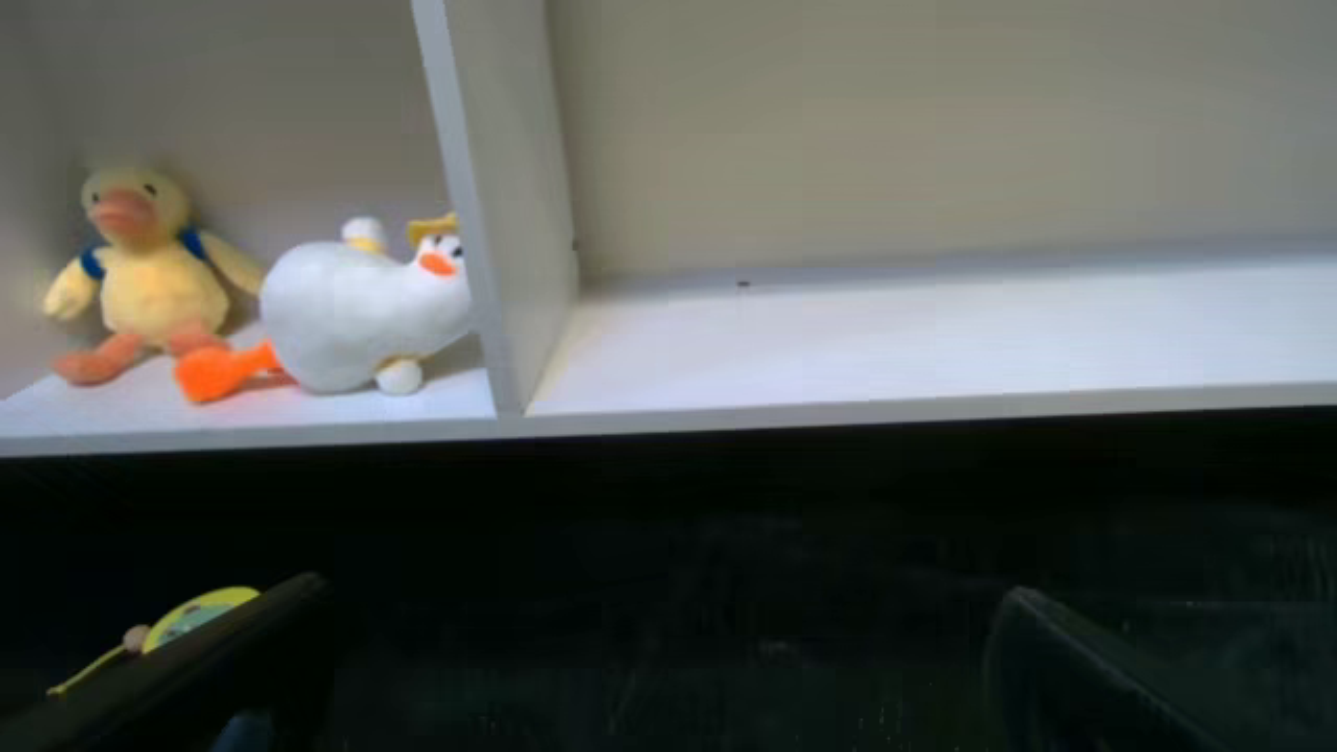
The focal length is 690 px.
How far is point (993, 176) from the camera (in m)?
0.43
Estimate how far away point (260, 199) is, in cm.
44.8
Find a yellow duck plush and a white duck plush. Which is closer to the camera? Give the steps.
Yellow duck plush: pixel (163, 299), depth: about 40.7 cm
White duck plush: pixel (364, 312), depth: about 32.7 cm
Comparison: 32.7 < 40.7
Closer to the camera: white duck plush
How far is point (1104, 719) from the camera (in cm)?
7.3
